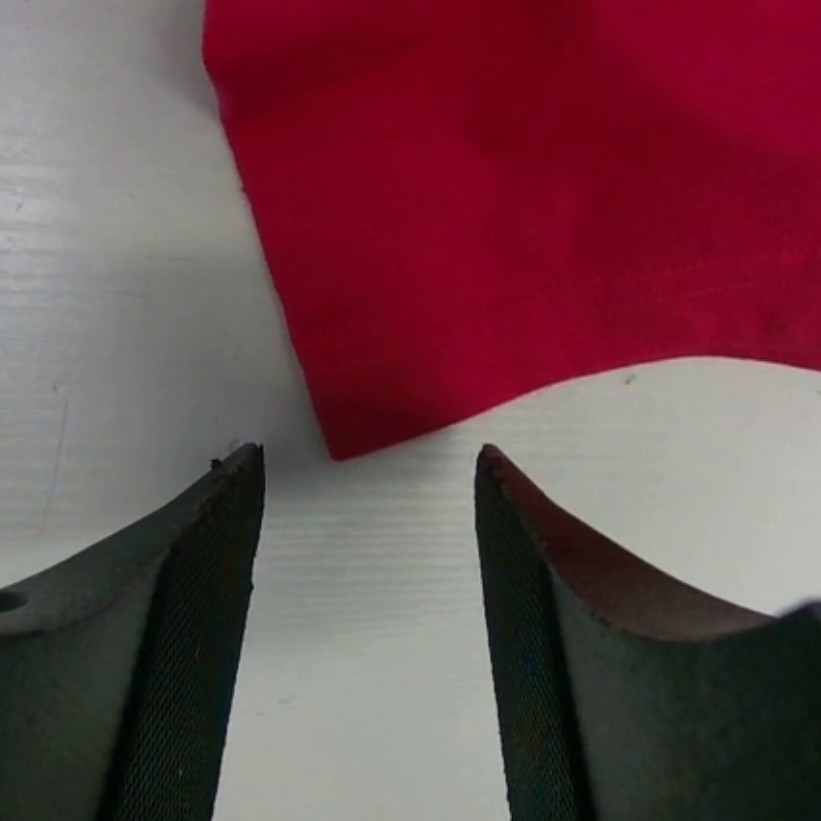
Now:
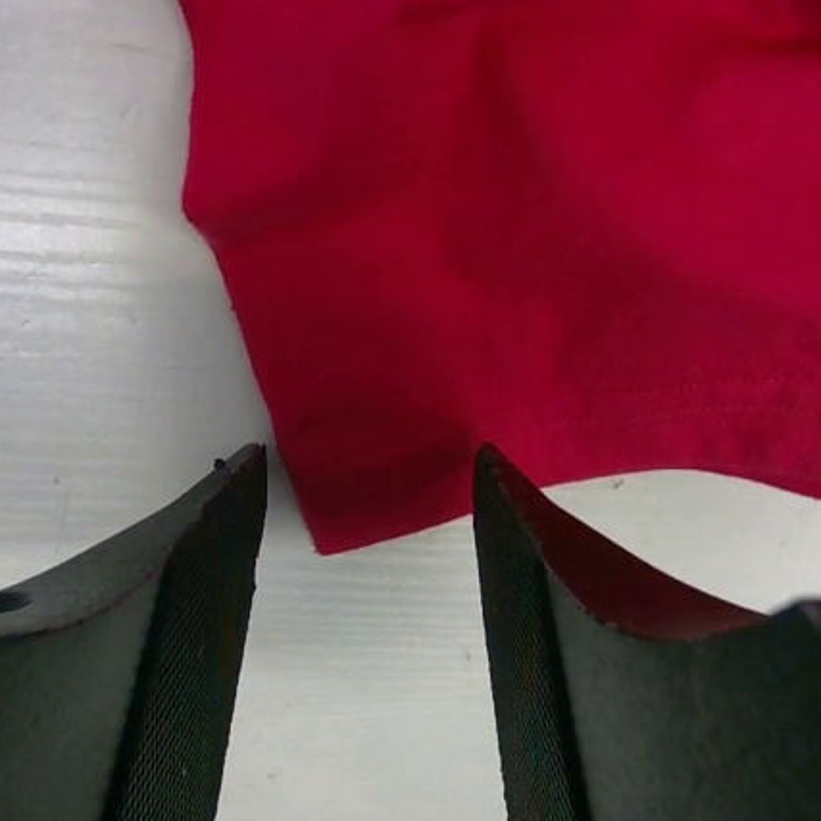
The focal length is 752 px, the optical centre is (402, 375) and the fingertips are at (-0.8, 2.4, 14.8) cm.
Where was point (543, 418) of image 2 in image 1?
[562, 305]
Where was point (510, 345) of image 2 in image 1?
[528, 230]
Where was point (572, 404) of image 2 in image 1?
[591, 289]
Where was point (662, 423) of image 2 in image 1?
[683, 305]
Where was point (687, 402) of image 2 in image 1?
[710, 280]
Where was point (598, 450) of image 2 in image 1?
[617, 338]
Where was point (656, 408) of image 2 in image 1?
[678, 288]
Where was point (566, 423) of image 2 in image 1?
[585, 310]
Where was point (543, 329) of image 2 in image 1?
[562, 211]
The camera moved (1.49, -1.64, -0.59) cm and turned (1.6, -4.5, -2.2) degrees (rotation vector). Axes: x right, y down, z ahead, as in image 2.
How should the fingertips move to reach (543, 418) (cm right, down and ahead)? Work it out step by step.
Match in image 1: (562, 305)
Lens distortion: small
With the camera's turn undone = (562, 305) rotated by (-1.6, 4.5, 2.2) degrees = (627, 332)
Parallax in y = 332 - 418 = -86 px
Pixels from centre = 332 - 375 = -43 px
Depth = (focal length · move down - pixels from centre · move ahead) / parallax = (752 · (-1.64) - (-43) · (-0.59)) / (-86) = (-1233.28 - 25.37) / (-86) = -1258.65 / (-86) = 14.6 cm
Right of the camera = (x - centre x) · depth / focal length = (543 - 402) · 14.6 / 752 = 2.7 cm
Down from the camera = (y - centre y) · depth / focal length = (418 - 375) · 14.6 / 752 = 0.8 cm
Offset = (right, down, depth) - fingertips = (2.7, 0.8, 14.6) - (-0.8, 2.4, 14.8) = (3.5, -1.6, -0.2) cm
Would closing now pinch that exact spot? maybe
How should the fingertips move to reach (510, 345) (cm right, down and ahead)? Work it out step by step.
Match in image 1: (528, 230)
Lens distortion: small
With the camera's turn undone = (528, 230) rotated by (-1.6, 4.5, 2.2) degrees = (594, 256)
Parallax in y = 256 - 345 = -89 px
Pixels from centre = 256 - 375 = -119 px
Depth = (focal length · move down - pixels from centre · move ahead) / parallax = (752 · (-1.64) - (-119) · (-0.59)) / (-89) = (-1233.28 - 70.21) / (-89) = -1303.49 / (-89) = 14.6 cm
Right of the camera = (x - centre x) · depth / focal length = (510 - 402) · 14.6 / 752 = 2.1 cm
Down from the camera = (y - centre y) · depth / focal length = (345 - 375) · 14.6 / 752 = -0.6 cm
Offset = (right, down, depth) - fingertips = (2.1, -0.6, 14.6) - (-0.8, 2.4, 14.8) = (2.9, -3.0, -0.2) cm
Would closing now pinch that exact spot? no
